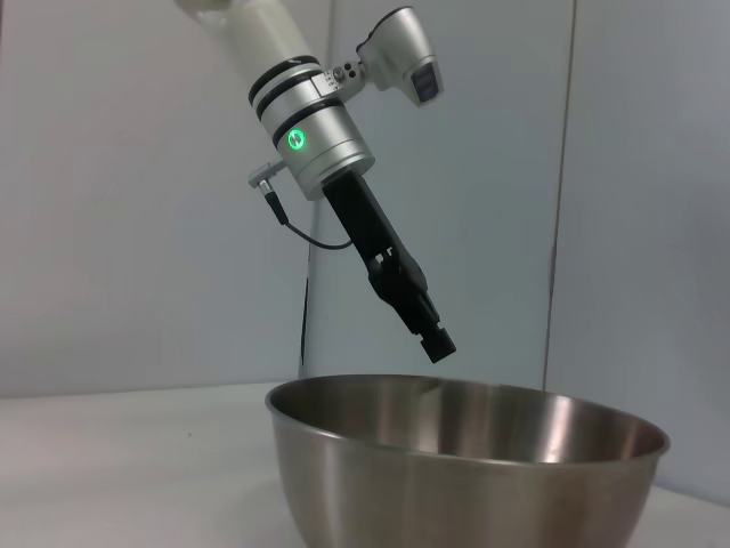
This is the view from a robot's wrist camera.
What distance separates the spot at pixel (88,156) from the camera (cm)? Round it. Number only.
72
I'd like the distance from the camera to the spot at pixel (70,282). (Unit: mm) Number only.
722
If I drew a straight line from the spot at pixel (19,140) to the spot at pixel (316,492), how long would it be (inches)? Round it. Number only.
21
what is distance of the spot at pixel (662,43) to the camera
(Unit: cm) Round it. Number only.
63
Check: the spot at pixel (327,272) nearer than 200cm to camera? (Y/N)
Y
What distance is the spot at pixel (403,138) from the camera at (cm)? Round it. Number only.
80
